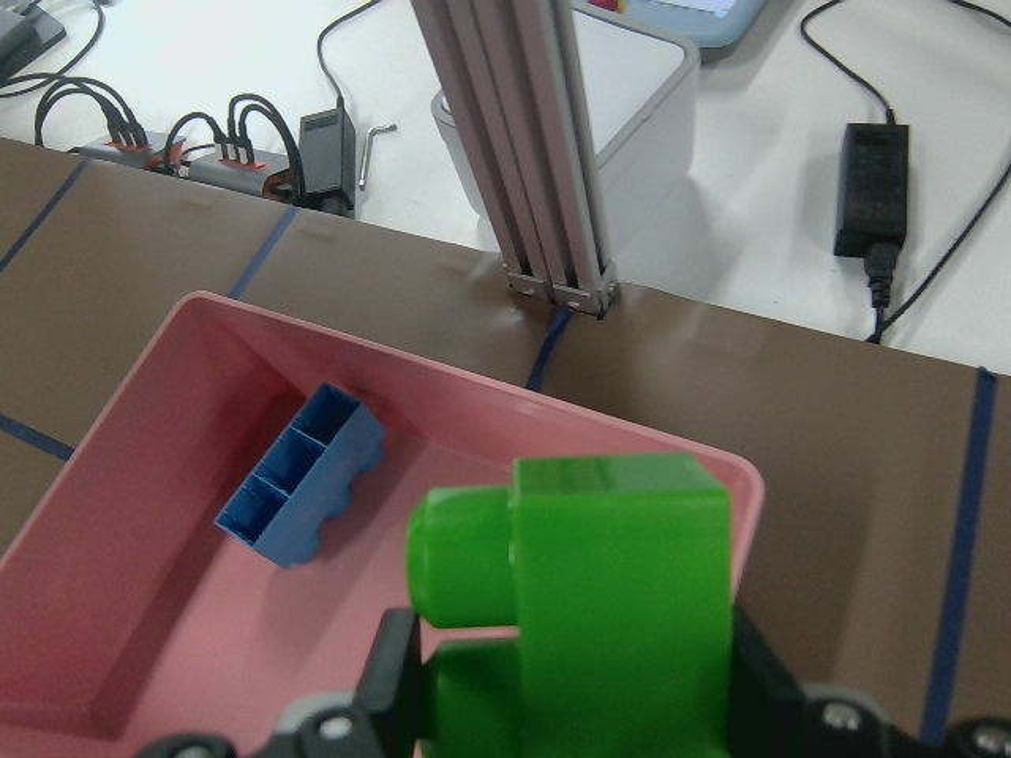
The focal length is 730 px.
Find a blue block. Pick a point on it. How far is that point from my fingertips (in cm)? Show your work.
Where the fingertips would meet: pixel (562, 643), depth ≈ 16.0 cm
Blue block: pixel (296, 488), depth ≈ 38.6 cm
Ahead = object depth − fingertip depth = 38.6 − 16.0 = 22.6 cm
Right of the fingertips ≈ -12.3 cm
Down from the fingertips ≈ 0.0 cm
Distance = √(ahead² + right² + down²) = √(22.6² + (-12.3)² + 0.0²) = 25.7 cm
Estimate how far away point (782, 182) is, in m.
0.58
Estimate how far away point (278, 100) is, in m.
0.77
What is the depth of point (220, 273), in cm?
56.4
